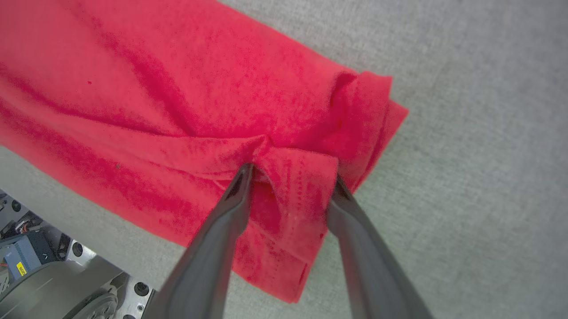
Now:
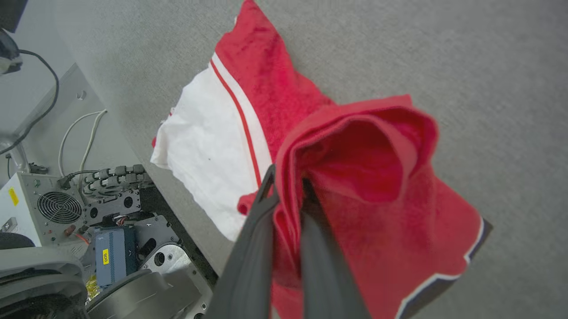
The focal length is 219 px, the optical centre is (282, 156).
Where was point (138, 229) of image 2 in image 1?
[46, 229]
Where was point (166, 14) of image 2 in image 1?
out of view
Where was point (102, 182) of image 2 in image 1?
out of view
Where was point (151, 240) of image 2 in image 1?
[63, 235]
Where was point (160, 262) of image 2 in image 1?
[79, 251]
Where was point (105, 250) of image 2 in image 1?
[19, 264]
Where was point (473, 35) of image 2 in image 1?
out of view
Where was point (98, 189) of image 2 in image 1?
out of view
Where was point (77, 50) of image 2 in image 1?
out of view
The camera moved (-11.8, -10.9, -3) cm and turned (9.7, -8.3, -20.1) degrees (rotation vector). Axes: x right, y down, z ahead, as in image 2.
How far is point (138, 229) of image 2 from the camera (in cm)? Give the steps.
Match in image 1: (46, 229)
Lens distortion: too large to triangulate
Depth by eye ≈ 49.7 cm
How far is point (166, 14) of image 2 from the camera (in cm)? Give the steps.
Match in image 1: out of view, so can't triangulate
Depth by eye ≈ 26.4 cm
